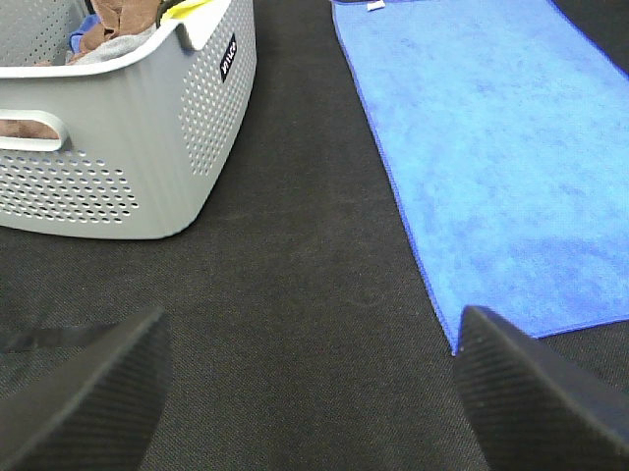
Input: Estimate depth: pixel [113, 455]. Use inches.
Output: 3.5 in.
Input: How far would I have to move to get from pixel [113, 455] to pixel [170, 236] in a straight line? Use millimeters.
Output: 375 mm.
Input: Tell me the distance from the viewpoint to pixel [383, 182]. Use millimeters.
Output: 498 mm.
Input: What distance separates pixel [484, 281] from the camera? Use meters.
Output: 0.421 m.
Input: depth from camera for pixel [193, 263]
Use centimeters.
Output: 43.3 cm.
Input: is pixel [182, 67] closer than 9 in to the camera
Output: No.
